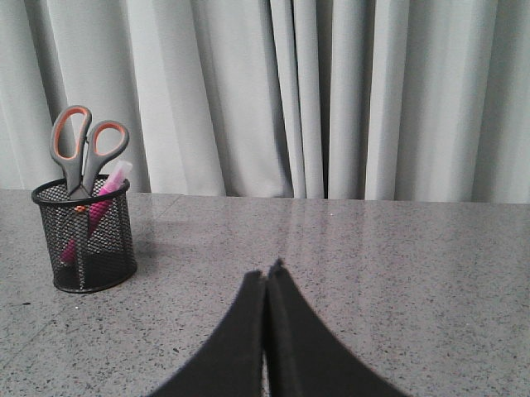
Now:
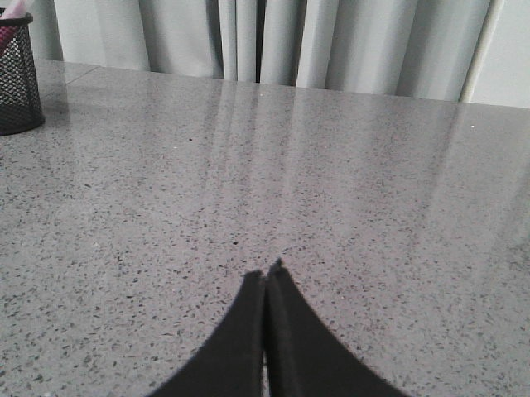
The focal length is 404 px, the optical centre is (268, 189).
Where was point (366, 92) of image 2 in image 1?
[439, 200]
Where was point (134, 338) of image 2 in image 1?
out of view
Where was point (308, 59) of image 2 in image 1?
[375, 173]
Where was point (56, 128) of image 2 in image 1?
[147, 277]
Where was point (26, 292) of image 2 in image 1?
out of view
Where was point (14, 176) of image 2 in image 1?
[112, 342]
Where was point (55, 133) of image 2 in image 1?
[146, 283]
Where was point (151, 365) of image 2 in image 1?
out of view
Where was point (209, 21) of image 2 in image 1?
[278, 146]
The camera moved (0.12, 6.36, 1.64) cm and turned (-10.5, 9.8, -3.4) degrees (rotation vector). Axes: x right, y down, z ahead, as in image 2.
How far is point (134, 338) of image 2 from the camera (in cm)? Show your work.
Same point in image 1: out of view, so can't triangulate
Depth by eye ≈ 18.6 cm
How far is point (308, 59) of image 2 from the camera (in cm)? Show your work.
Same point in image 1: (375, 173)
Lens distortion: small
With the camera's turn undone = (375, 173) rotated by (10.5, -9.8, 3.4) degrees = (308, 103)
Shift in y = 103 − 59 = 44 px
Pixels from centre = 103 − 189 = -86 px
Depth = (focal length × move down − pixels from centre × move ahead) / shift = (404 × 6.36 − (-86) × 1.64) / 44 = (2569.44 − (-141.04)) / 44 = 2710.48 / 44 = 61.6 cm
